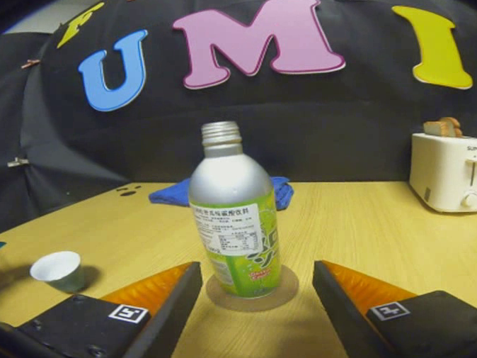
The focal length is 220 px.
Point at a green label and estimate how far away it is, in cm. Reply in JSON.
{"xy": [236, 226], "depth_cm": 14.8}
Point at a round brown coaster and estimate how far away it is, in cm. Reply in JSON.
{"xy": [230, 302], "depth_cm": 18.6}
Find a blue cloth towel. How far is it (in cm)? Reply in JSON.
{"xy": [173, 194], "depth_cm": 49.7}
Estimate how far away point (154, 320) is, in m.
0.07
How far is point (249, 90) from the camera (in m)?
0.42
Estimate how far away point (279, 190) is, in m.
0.43
